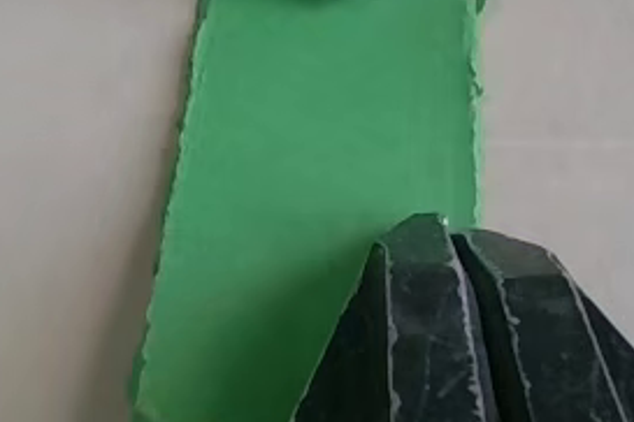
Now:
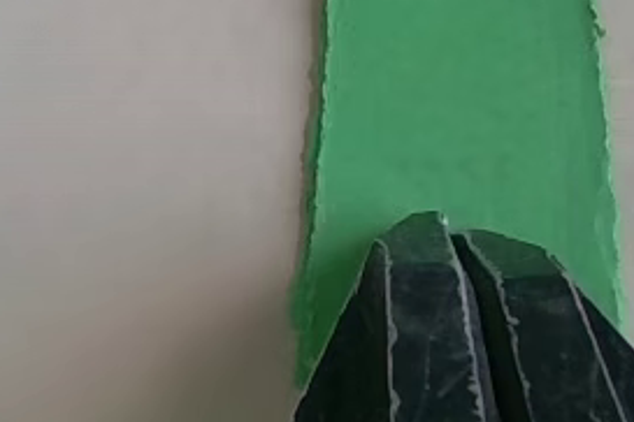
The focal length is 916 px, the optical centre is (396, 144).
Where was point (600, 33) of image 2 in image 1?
[478, 92]
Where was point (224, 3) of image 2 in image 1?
[89, 53]
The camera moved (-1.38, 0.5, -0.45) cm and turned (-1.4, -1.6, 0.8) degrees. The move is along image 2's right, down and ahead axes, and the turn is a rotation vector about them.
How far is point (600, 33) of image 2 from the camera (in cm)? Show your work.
Match in image 1: (478, 92)
Lens distortion: small
Corrected for the turn = (478, 92) rotated by (1.4, 1.6, -0.8) degrees = (503, 68)
Parallax in x = 503 - 600 = -97 px
Pixels from centre = 503 - 396 = 107 px
Depth = (focal length × move right - pixels from centre × move ahead) / parallax = (916 × (-1.38) - 107 × (-0.45)) / (-97) = (-1264.08 - (-48.15)) / (-97) = -1215.93 / (-97) = 12.5 cm
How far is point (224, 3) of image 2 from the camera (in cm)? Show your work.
Match in image 1: (89, 53)
Lens distortion: small
Corrected for the turn = (89, 53) rotated by (1.4, 1.6, -0.8) degrees = (115, 35)
Parallax in x = 115 - 224 = -109 px
Pixels from centre = 115 - 396 = -281 px
Depth = (focal length × move right - pixels from centre × move ahead) / parallax = (916 × (-1.38) - (-281) × (-0.45)) / (-109) = (-1264.08 - 126.45) / (-109) = -1390.53 / (-109) = 12.8 cm
